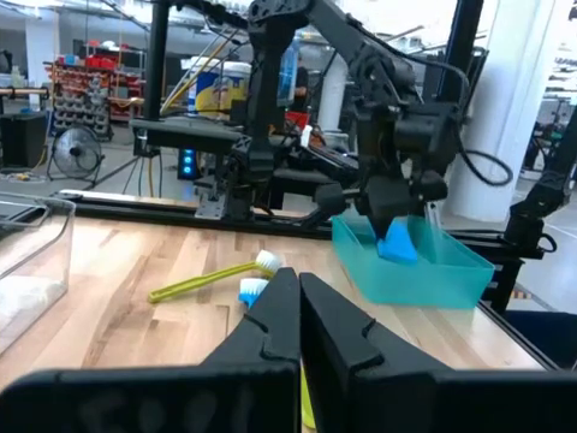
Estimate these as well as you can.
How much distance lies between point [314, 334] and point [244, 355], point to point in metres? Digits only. 0.024
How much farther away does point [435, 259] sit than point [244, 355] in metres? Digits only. 0.631
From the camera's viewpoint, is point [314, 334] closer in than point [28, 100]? yes
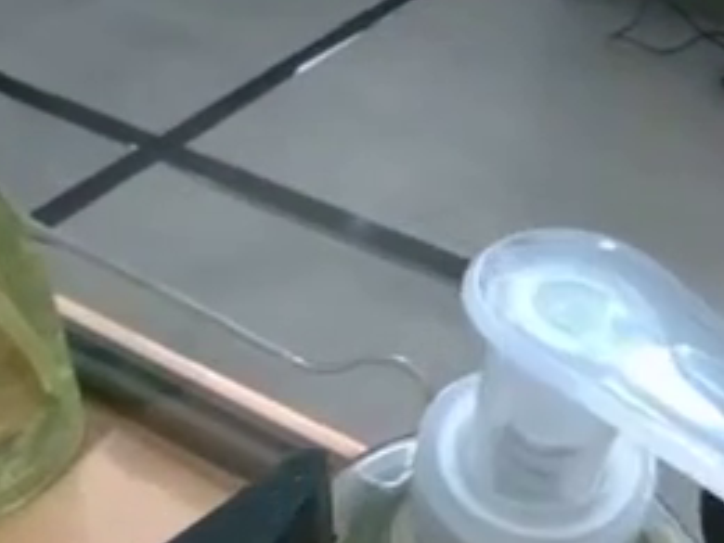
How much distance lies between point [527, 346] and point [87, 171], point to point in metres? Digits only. 2.086
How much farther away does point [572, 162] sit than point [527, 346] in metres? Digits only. 2.054
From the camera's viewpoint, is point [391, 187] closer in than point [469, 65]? yes
